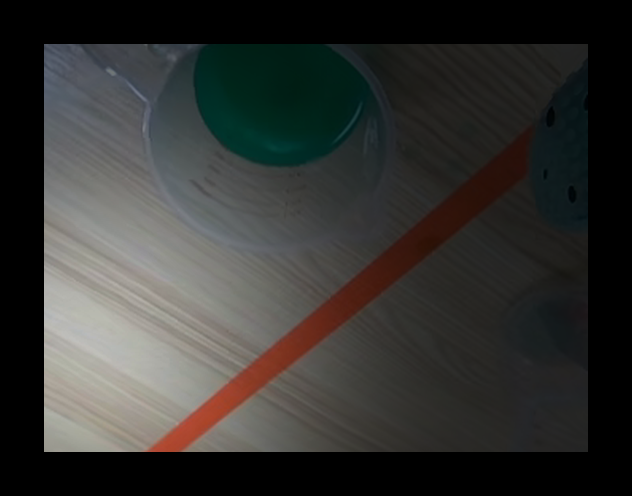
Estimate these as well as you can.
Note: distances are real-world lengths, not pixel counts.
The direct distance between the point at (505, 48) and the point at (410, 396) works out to 23.9 cm.
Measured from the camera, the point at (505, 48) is 29.5 cm away.
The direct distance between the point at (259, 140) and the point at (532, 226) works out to 15.7 cm.
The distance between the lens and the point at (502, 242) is 35.9 cm.
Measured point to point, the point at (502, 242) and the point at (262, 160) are 14.6 cm apart.
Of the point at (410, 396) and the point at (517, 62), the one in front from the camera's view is the point at (517, 62).
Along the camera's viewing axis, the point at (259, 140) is 29.4 cm out.
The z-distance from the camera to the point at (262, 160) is 29.5 cm.
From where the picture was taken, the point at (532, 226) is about 35.2 cm away.
